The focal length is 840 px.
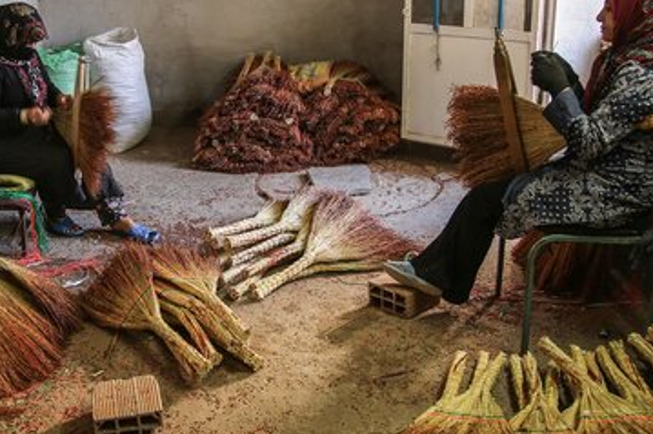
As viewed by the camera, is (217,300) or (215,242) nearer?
(217,300)

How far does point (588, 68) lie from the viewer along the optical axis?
554cm

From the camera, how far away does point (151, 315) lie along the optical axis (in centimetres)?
363

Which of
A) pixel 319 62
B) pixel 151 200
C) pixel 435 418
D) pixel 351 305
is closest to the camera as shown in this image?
pixel 435 418

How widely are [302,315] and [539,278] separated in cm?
117

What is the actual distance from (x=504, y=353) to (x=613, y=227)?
0.65 meters

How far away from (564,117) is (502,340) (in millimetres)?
1037

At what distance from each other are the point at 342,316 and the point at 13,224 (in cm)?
218

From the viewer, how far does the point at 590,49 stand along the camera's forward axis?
217 inches

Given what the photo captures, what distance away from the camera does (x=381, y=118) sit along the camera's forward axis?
613cm

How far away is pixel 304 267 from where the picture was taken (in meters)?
4.26

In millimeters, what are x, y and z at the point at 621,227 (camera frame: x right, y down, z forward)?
(1141, 39, 3355)

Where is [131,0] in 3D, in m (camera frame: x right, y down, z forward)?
(-1.61, -1.79, 6.73)

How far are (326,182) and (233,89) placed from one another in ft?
3.67

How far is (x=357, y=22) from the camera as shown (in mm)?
6675

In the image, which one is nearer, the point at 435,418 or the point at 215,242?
the point at 435,418

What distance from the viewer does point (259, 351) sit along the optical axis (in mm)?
3611

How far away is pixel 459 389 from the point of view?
3.14 meters

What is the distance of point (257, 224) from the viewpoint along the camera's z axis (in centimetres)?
463

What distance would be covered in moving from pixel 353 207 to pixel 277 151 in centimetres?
149

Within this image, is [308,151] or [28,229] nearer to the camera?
[28,229]

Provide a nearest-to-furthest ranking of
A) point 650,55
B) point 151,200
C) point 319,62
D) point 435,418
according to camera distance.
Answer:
1. point 435,418
2. point 650,55
3. point 151,200
4. point 319,62

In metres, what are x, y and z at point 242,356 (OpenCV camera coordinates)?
(-0.34, 0.57, 3.44)
